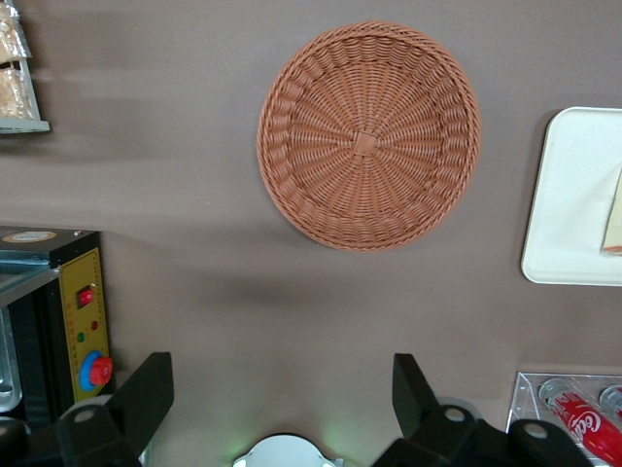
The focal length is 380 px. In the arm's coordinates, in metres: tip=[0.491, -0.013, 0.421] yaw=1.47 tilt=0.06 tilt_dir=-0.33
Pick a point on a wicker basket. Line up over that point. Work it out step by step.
Wicker basket: pixel (367, 135)
Spot straight below the gripper: (307, 214)
Error right in the picture ≈ 0.086 m
Error up in the picture ≈ 0.109 m
Picture right, in the arm's axes = (cos(yaw), sin(yaw)) = (cos(1.47), sin(1.47)) = (0.101, 0.995)
Picture up, in the arm's axes = (-sin(yaw), cos(yaw)) = (-0.995, 0.101)
Move = error right × picture right + error up × picture up = 0.086 × (0.101, 0.995) + 0.109 × (-0.995, 0.101) = (-0.100, 0.097) m
Target = tip + move = (0.491, -0.013) + (-0.100, 0.097) = (0.391, 0.084) m
Distance to move = √((-0.100)² + 0.097²) = 0.139 m
Lined up to begin with (within 0.02 m)? 0.139 ≥ 0.02, so no
